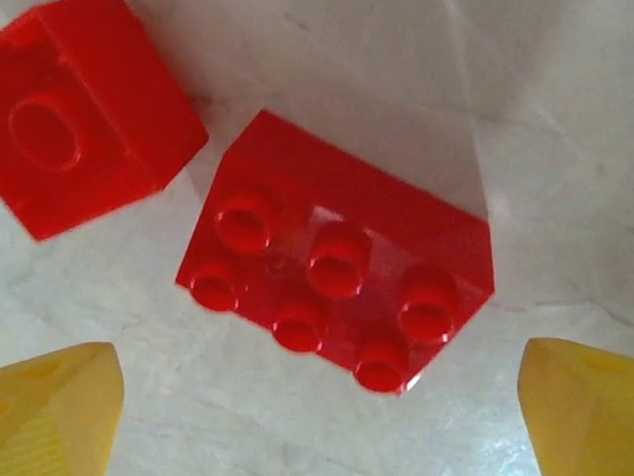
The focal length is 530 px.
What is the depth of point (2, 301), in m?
0.146
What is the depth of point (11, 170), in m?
0.089
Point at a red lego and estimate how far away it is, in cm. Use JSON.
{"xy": [65, 107], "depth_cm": 8.1}
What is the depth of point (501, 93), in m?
0.086
